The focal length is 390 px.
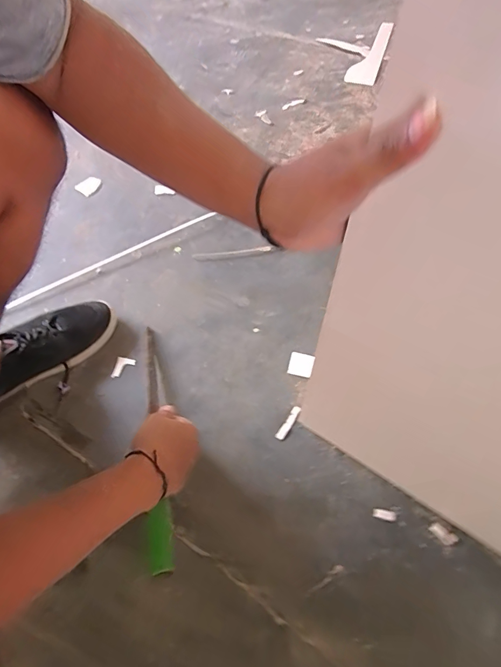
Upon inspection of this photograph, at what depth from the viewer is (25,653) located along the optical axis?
415 millimetres

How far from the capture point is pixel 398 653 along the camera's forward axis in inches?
16.28

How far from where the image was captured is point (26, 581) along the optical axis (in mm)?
284

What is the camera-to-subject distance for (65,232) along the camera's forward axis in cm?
78.5

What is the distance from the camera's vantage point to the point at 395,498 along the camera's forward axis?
0.502 m

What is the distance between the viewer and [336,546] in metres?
0.474

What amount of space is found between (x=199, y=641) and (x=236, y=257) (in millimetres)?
579

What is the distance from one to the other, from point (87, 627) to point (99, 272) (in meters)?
0.540

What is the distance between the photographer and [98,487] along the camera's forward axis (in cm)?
35.3

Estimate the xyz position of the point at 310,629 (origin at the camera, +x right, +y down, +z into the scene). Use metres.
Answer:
(0.065, 0.321, 0.426)

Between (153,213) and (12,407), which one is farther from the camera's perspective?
(153,213)

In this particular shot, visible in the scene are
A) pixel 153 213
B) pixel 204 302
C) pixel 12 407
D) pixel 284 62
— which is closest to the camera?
pixel 12 407

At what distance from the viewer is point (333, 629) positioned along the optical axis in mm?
425

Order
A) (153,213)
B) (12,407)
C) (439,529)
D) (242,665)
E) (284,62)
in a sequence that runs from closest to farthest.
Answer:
(242,665) → (439,529) → (12,407) → (153,213) → (284,62)

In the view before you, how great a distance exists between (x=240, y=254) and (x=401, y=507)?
1.635ft

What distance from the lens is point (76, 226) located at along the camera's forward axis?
31.51 inches

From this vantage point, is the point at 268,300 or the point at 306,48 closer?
the point at 268,300

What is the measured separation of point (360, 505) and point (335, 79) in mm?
1226

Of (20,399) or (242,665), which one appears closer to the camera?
(242,665)

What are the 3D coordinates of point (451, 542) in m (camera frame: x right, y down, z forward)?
(0.245, 0.253, 0.475)

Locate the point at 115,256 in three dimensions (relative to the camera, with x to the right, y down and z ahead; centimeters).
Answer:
(-26.3, -15.2, 74.4)

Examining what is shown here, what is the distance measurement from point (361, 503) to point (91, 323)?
476 mm

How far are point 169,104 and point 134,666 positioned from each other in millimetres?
526
